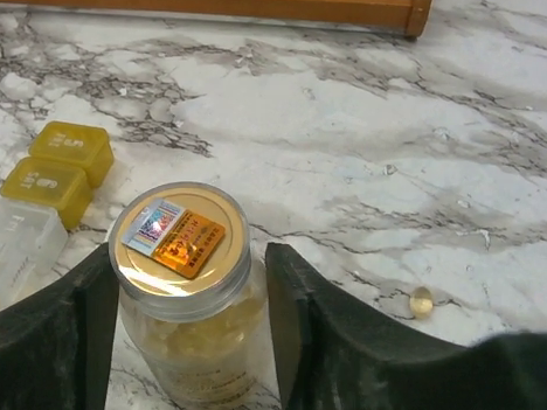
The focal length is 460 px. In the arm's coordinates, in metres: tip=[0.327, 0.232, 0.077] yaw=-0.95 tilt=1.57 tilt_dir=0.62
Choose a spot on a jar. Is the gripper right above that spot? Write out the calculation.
Jar: pixel (199, 327)
Where the gripper would land: (195, 251)
Gap right in the image ≈ 0.002 m
Gap up in the image ≈ -0.028 m
Image right, in the arm's axes = (cos(yaw), sin(yaw)) = (cos(-0.95), sin(-0.95)) = (0.582, -0.813)
Image up, in the arm's axes = (-sin(yaw), cos(yaw)) = (0.813, 0.582)
Move = gap right × image right + gap up × image up = 0.002 × (0.582, -0.813) + (-0.028) × (0.813, 0.582) = (-0.022, -0.018) m
Goal = tip + move = (0.327, 0.232) + (-0.022, -0.018) = (0.305, 0.214) m
Length of the move = √((-0.022)² + (-0.018)²) = 0.028 m
Lined up (within 0.02 m)? 0.028 ≥ 0.02, so no
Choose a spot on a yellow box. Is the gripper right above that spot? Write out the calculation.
Yellow box: pixel (41, 181)
Where the gripper would land: (195, 251)
Gap right in the image ≈ -0.088 m
Gap up in the image ≈ 0.079 m
Image right, in the arm's axes = (cos(yaw), sin(yaw)) = (cos(-0.95), sin(-0.95)) = (0.582, -0.813)
Image up, in the arm's axes = (-sin(yaw), cos(yaw)) = (0.813, 0.582)
Move = gap right × image right + gap up × image up = -0.088 × (0.582, -0.813) + 0.079 × (0.813, 0.582) = (0.013, 0.118) m
Goal = tip + move = (0.327, 0.232) + (0.013, 0.118) = (0.340, 0.350) m
Length of the move = √(0.013² + 0.118²) = 0.119 m
Lined up (within 0.02 m)? 0.119 ≥ 0.02, so no
